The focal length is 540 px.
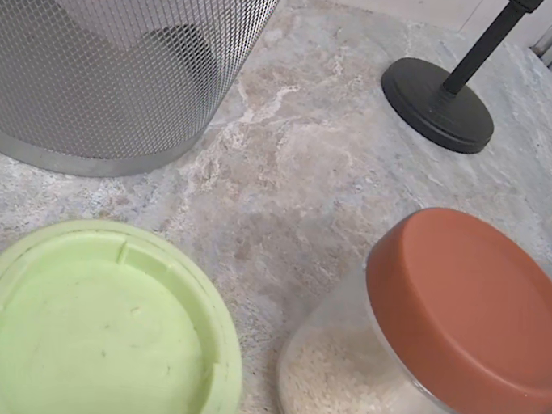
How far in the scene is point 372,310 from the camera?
22.5 cm

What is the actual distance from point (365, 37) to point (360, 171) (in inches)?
8.06

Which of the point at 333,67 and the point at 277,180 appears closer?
the point at 277,180

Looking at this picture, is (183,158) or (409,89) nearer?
(183,158)

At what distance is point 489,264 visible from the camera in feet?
0.81

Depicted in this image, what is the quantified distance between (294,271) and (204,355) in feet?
0.61

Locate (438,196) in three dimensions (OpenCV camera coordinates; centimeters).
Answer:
(12.3, -0.8, 46.4)

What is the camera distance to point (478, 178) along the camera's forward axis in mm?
509

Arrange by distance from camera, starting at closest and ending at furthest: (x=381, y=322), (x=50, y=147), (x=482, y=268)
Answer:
(x=381, y=322), (x=482, y=268), (x=50, y=147)

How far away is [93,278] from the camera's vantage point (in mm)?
155

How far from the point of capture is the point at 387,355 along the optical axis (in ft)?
0.73

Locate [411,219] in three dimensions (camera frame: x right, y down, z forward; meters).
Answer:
(0.052, 0.005, 0.234)

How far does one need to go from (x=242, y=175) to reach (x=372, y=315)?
0.552 ft

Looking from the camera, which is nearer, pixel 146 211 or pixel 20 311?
pixel 20 311

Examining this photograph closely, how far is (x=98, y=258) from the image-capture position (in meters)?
0.16

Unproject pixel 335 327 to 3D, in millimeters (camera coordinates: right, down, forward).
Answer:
(23, 49, 245)

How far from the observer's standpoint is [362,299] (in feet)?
0.76

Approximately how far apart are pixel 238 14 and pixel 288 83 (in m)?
0.18

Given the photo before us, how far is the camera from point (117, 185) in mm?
314

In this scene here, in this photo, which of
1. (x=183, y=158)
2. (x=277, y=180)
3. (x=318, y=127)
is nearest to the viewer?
(x=183, y=158)

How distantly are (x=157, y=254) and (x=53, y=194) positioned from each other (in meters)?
0.15

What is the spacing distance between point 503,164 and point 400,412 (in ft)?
1.22

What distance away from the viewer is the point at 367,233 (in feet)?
1.30
